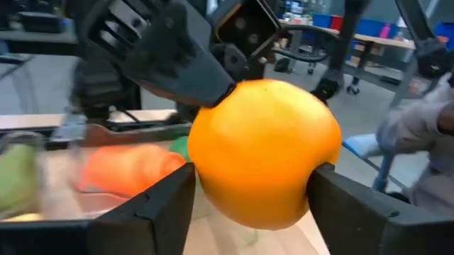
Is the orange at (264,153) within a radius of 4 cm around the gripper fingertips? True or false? True.
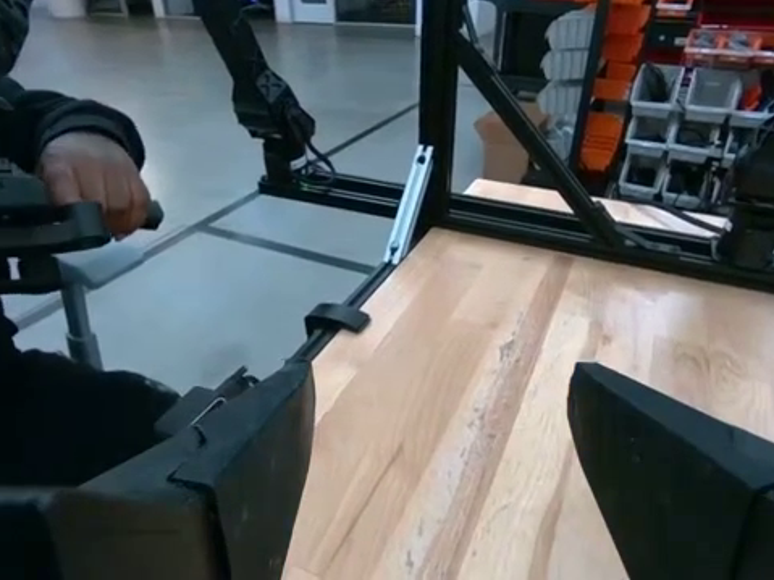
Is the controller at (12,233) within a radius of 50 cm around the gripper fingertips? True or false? True.
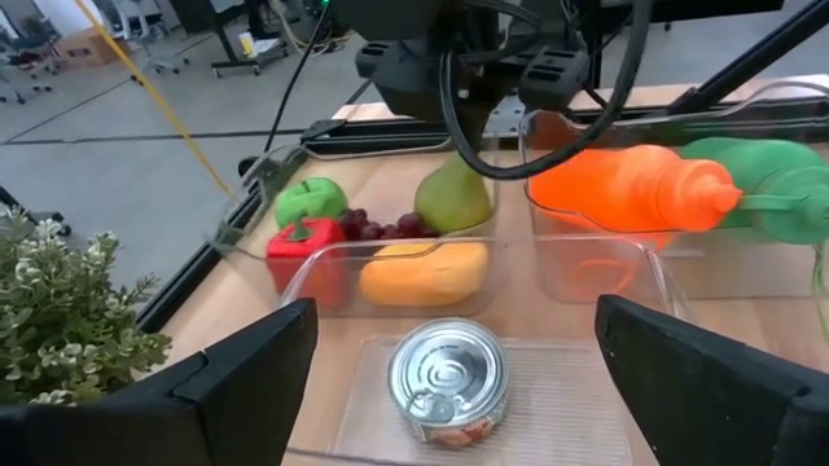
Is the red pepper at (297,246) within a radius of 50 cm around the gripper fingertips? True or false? True.
